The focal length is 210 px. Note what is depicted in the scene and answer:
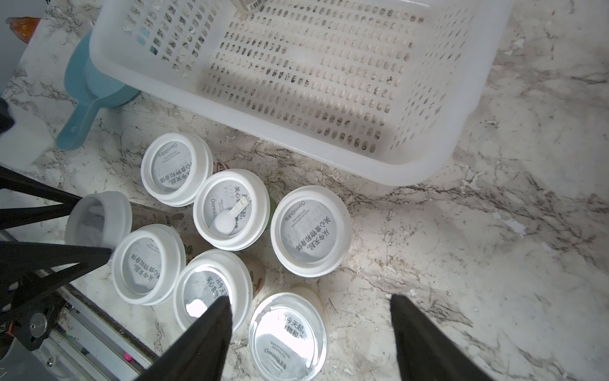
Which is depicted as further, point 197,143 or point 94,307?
point 94,307

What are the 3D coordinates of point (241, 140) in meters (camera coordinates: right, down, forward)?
(-0.085, -0.060, 0.284)

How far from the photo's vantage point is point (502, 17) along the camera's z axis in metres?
0.14

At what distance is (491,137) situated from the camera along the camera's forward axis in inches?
9.01

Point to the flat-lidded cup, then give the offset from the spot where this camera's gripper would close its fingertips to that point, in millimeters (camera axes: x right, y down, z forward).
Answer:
(287, 336), offset (-17, 67, 88)

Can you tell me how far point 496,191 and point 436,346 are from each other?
8.82 inches

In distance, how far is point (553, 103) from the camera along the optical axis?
222 mm

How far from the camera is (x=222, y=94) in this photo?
0.962ft

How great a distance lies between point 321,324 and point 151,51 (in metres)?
0.32

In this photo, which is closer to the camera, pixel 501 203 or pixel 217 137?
pixel 501 203

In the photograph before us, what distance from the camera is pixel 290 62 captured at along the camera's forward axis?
0.28 m

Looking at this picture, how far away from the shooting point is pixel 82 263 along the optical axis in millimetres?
185

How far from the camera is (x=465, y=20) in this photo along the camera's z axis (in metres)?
0.17

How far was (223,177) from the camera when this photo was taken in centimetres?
19.4

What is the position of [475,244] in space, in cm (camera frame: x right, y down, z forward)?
(17.3, 5.3, 21.8)

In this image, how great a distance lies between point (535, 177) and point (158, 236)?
0.38 meters

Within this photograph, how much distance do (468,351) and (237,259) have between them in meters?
0.24

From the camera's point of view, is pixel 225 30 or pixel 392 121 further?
pixel 225 30
